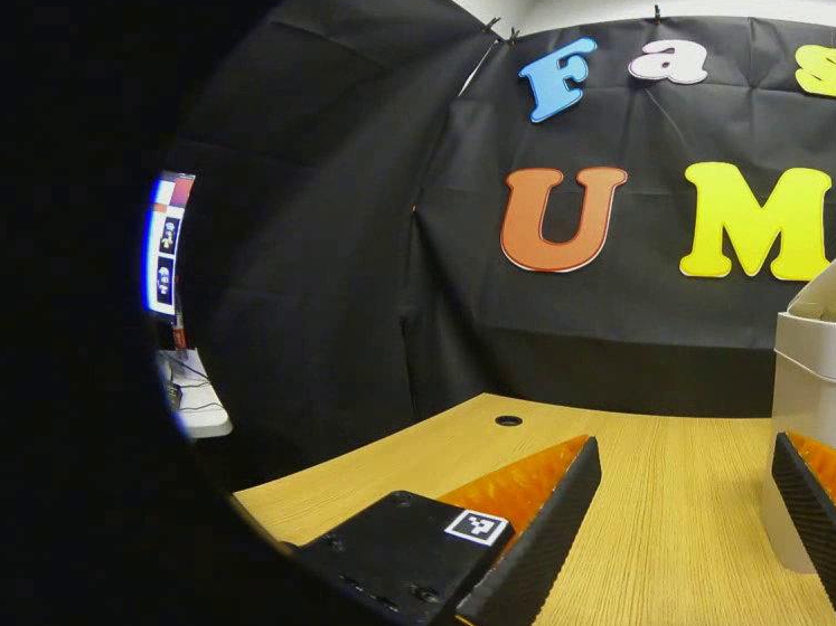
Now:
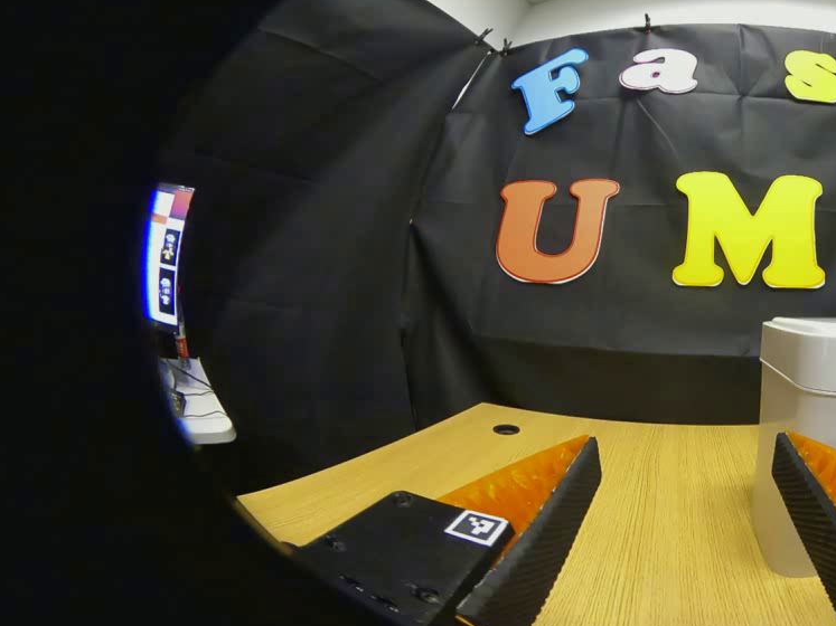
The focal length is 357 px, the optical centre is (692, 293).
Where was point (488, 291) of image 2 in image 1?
[492, 280]
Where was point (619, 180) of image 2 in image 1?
[627, 169]
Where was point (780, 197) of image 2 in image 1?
[789, 189]
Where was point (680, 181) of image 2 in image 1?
[689, 171]
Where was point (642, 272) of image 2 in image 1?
[649, 262]
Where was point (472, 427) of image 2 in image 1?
[474, 418]
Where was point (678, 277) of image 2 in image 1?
[686, 268]
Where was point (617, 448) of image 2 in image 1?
[621, 441]
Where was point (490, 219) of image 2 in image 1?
[495, 207]
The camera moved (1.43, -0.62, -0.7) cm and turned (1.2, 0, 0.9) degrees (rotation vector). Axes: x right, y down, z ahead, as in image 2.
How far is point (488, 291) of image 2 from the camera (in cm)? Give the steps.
Same point in image 1: (492, 280)
Lens distortion: too large to triangulate
Estimated depth ≈ 69.1 cm
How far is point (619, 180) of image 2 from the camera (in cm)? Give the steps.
Same point in image 1: (627, 169)
Lens distortion: too large to triangulate
Estimated depth ≈ 73.2 cm
